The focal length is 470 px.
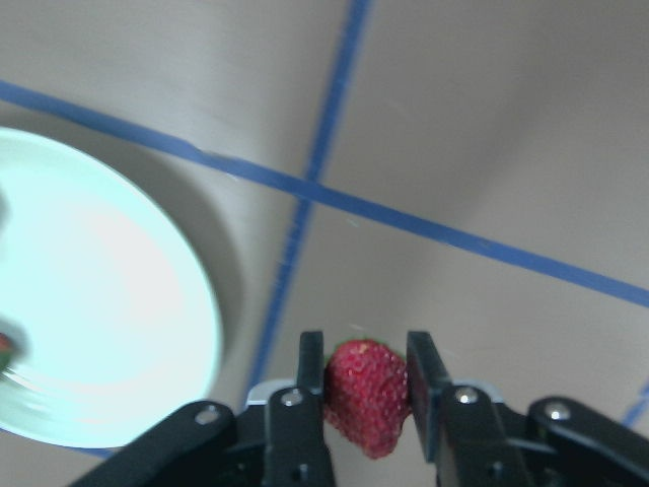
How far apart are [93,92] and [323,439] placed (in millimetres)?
217

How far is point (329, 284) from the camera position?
0.904 feet

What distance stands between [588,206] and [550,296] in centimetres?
5.7

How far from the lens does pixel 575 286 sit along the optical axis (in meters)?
0.270

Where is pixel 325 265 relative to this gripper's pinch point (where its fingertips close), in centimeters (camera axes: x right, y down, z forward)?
(-1.6, -2.5, 11.1)

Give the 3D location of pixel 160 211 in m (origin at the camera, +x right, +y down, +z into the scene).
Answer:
(-0.090, -0.016, 0.247)

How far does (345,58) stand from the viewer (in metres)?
0.223

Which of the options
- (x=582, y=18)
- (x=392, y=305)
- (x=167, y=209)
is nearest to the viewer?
(x=582, y=18)

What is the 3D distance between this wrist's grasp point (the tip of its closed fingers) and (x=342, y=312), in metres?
0.125

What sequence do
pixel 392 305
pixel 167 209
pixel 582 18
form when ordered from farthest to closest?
1. pixel 392 305
2. pixel 167 209
3. pixel 582 18

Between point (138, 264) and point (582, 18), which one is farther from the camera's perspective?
point (138, 264)

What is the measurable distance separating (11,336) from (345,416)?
0.835 feet

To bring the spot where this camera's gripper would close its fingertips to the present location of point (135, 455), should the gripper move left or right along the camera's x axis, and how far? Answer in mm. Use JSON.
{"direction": "left", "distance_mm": 49}

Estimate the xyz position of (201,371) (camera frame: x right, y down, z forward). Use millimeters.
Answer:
(-79, 78, 284)

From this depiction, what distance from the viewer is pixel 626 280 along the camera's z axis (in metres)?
0.268

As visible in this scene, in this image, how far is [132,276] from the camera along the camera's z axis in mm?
270

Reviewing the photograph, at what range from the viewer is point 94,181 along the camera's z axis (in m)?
0.237

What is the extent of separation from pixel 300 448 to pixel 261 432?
2.0cm

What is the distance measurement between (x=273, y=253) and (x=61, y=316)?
0.447ft

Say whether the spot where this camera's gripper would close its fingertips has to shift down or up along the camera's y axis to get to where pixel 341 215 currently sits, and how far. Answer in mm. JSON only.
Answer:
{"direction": "up", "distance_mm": 53}

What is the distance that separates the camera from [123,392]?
29.8cm

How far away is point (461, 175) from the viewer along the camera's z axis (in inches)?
9.64

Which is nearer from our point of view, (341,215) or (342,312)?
(341,215)

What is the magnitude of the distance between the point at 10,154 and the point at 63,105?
0.120ft

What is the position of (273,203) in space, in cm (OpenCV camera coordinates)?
(-3.2, -2.1, 25.5)

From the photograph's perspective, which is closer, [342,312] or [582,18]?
[582,18]

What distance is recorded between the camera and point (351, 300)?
0.918 ft
